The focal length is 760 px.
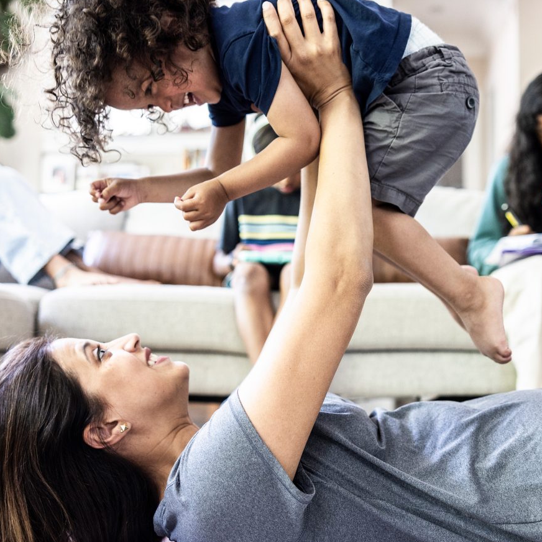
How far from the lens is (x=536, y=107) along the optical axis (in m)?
2.68

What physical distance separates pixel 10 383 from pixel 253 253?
1596mm

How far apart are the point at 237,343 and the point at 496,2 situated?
536 cm

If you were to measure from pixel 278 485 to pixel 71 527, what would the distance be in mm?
304

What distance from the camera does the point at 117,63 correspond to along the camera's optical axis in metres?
1.18

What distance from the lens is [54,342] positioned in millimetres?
1049

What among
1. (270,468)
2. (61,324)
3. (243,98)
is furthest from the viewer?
(61,324)

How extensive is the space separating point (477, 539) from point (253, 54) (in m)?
0.74

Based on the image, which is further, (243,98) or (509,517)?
(243,98)

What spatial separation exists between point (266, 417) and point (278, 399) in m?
0.02

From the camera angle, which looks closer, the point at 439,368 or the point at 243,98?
the point at 243,98

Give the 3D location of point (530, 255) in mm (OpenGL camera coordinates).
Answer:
(793, 46, -2313)

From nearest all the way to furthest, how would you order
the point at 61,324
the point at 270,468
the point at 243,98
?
the point at 270,468
the point at 243,98
the point at 61,324

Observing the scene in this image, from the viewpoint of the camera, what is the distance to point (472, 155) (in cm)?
803

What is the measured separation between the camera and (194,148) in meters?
4.96

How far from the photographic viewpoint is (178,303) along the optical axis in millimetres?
2242

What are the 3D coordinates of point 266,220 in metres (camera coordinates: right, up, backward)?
(-0.01, 0.17, -2.59)

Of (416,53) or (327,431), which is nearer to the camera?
(327,431)

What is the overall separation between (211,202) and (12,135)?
12.4 feet

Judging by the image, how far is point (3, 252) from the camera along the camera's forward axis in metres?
2.50

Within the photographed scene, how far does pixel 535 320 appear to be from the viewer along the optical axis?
7.06 feet

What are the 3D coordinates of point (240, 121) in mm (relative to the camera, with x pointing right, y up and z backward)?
(-55, 271, -1386)

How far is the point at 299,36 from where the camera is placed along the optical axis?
44.4 inches
